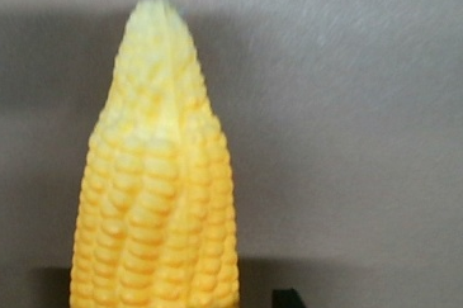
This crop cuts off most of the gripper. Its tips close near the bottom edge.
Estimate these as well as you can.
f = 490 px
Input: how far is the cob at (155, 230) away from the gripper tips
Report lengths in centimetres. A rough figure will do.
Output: About 6 centimetres.
